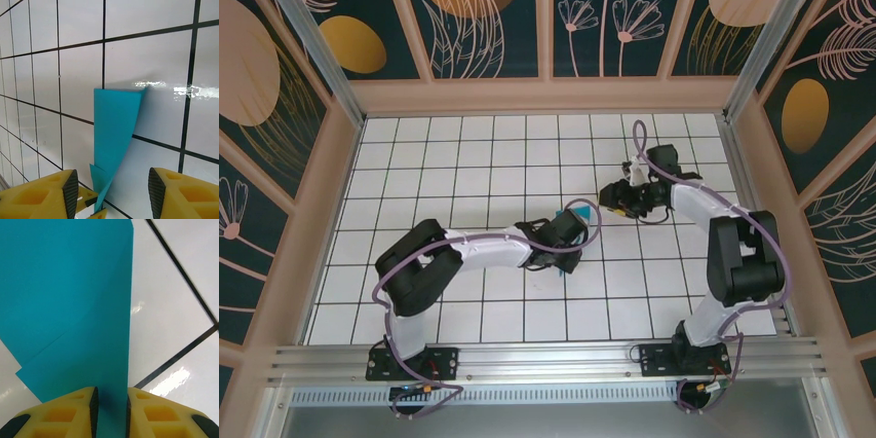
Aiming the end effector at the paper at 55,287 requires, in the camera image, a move up.
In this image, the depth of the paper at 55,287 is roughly 0.106 m.
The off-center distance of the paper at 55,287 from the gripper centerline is 0.033 m left.
